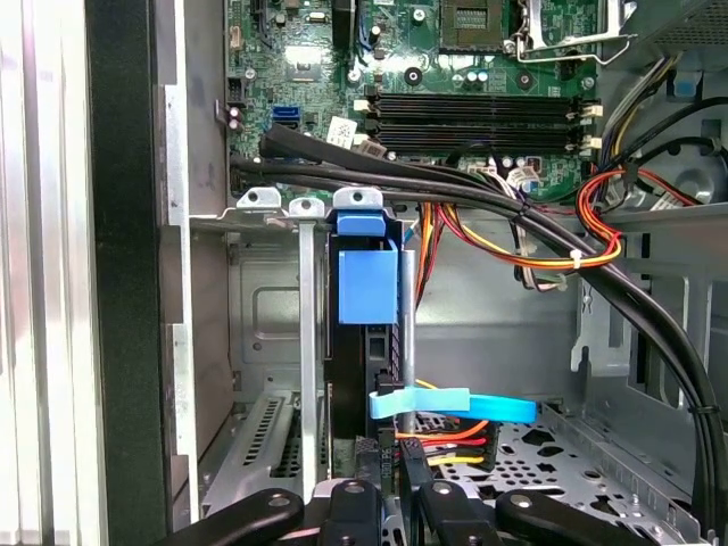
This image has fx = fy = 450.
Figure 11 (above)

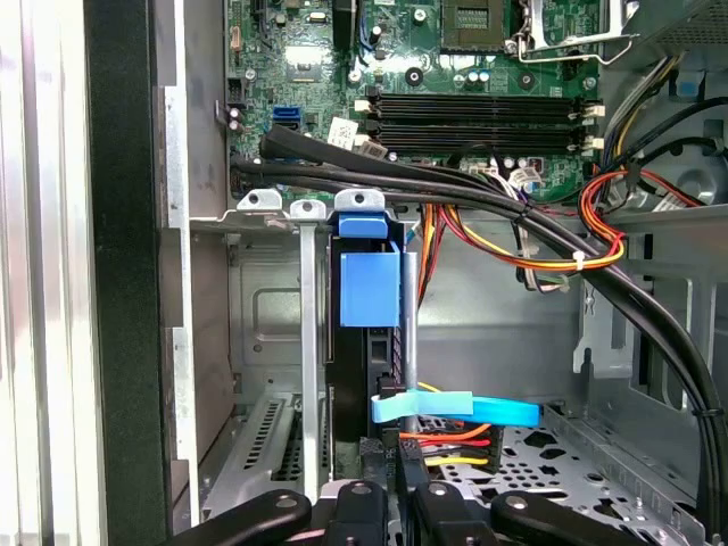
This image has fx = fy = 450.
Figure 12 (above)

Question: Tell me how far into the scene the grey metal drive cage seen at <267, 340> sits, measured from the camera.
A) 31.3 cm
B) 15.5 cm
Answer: A

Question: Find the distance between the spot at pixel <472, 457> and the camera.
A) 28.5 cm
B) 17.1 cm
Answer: B

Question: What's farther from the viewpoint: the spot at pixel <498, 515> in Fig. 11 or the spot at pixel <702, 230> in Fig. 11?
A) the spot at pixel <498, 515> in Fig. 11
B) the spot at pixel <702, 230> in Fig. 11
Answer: B

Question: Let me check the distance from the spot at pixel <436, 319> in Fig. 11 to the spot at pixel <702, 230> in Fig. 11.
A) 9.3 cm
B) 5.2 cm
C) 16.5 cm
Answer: C

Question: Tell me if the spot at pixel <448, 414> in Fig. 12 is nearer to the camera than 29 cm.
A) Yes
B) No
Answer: A

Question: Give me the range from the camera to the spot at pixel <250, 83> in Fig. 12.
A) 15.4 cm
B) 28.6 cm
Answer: B

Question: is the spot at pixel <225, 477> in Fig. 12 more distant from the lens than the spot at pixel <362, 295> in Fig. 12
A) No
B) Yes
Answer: B

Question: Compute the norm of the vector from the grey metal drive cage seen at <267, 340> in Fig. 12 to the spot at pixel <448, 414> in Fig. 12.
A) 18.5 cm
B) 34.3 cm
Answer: A

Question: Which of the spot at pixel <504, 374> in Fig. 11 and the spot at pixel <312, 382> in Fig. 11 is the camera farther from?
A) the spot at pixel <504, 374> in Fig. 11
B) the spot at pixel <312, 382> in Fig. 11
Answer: A

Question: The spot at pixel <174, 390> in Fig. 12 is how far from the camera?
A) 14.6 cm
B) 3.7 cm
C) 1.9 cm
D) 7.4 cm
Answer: A

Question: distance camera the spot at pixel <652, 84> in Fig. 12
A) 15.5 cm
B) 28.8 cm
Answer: B

